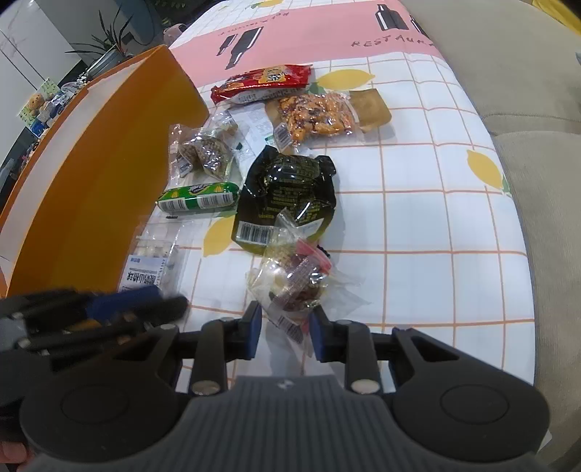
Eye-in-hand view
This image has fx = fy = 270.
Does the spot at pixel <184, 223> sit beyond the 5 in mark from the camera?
yes
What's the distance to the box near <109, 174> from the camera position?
about 8.0 in
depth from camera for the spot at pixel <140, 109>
about 8.4 in
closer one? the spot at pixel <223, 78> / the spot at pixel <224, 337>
the spot at pixel <224, 337>
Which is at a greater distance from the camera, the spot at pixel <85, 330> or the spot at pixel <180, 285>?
the spot at pixel <180, 285>
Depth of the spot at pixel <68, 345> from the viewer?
about 3.3 in
